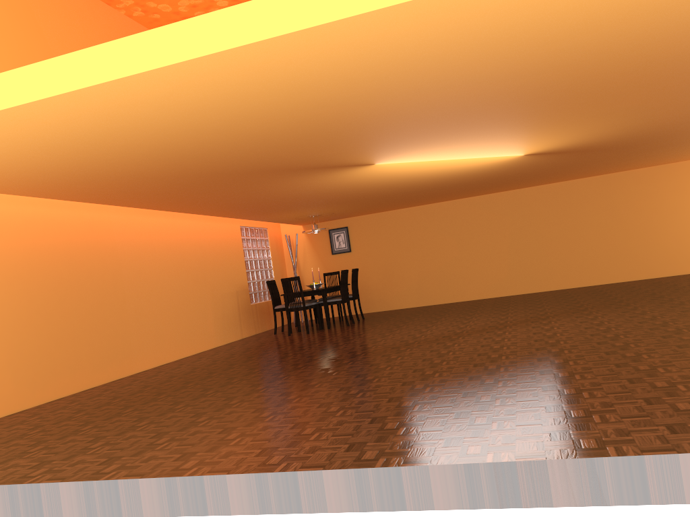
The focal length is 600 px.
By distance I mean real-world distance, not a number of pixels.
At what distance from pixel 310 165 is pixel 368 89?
2013mm

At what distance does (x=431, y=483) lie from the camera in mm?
2216

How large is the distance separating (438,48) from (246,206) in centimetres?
473

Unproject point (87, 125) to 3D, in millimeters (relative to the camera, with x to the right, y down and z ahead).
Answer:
(-1357, -703, 3155)

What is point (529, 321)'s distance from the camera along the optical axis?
6083mm

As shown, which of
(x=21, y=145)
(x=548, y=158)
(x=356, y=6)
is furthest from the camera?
(x=548, y=158)

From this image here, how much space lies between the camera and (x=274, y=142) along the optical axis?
412 centimetres

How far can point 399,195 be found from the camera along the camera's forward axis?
8317mm

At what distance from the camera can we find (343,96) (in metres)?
3.29

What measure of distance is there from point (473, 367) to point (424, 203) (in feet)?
20.3

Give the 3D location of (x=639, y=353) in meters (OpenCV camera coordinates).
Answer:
(1.82, 0.59, 3.70)

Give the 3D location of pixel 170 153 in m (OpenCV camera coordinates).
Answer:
(-1.18, -0.71, 4.03)

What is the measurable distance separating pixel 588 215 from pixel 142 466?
843 centimetres

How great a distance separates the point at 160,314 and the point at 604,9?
577 cm

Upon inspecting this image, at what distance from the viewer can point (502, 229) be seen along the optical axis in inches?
388

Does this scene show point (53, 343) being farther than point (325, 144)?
Yes

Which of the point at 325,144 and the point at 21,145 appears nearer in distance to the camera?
the point at 21,145

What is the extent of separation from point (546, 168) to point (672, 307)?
2.67m

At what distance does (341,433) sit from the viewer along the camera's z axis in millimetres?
2836

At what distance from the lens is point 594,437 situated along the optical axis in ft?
7.41

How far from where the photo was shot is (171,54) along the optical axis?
249 centimetres

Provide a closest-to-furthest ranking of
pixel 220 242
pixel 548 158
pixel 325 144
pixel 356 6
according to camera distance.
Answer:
pixel 356 6, pixel 325 144, pixel 548 158, pixel 220 242

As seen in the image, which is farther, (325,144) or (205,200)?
(205,200)
